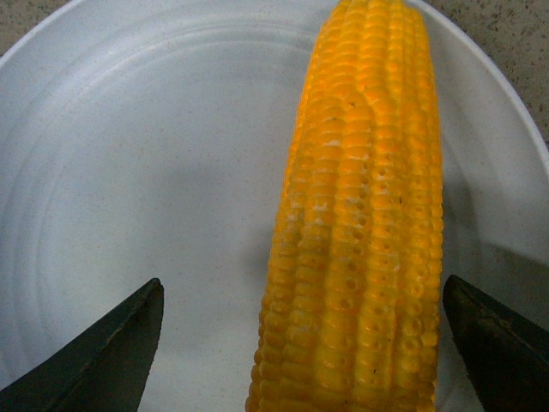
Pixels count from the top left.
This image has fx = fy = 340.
Of the point at (196, 145) and the point at (411, 237), the one nearer the lens is the point at (411, 237).
The distance from the camera to the point at (196, 131) comes out to 0.14 metres.
The point at (106, 63) lies at roughly 0.14 metres from the camera.
The point at (214, 32) sits 0.14 metres from the camera.
Looking at the point at (33, 309) and the point at (479, 81), what sits nearer the lens is the point at (479, 81).
Measured in 3D, the distance from the point at (196, 131) to the point at (479, 81) is 0.10 metres.
Going straight from the point at (411, 237) to the point at (196, 145) covers 0.09 metres.
